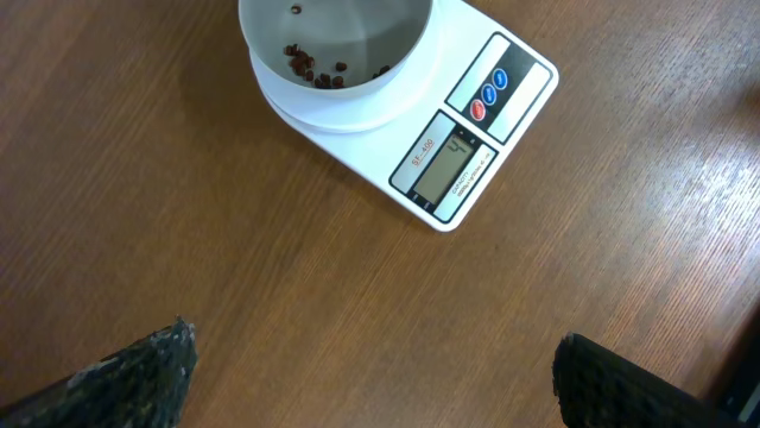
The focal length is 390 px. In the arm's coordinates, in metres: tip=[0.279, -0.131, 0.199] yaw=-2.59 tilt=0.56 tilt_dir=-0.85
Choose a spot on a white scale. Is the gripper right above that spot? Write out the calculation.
White scale: at (423, 136)
Where the gripper would land: (407, 283)
Offset right in the picture ≈ 0.012 m
Offset up in the picture ≈ 0.110 m
Picture right, in the arm's axes = (cos(yaw), sin(yaw)) = (cos(-2.59), sin(-2.59)) = (-0.852, -0.524)
Picture up, in the arm's axes = (-sin(yaw), cos(yaw)) = (0.524, -0.852)
Move = offset right · picture right + offset up · picture up = 0.012 · (-0.852, -0.524) + 0.110 · (0.524, -0.852) = (0.047, -0.100) m
Target = tip + move = (0.279, -0.131) + (0.047, -0.100) = (0.326, -0.231) m
Length of the move = √(0.047² + (-0.100)²) = 0.110 m
Lined up (within 0.02 m)? 0.110 ≥ 0.02, so no
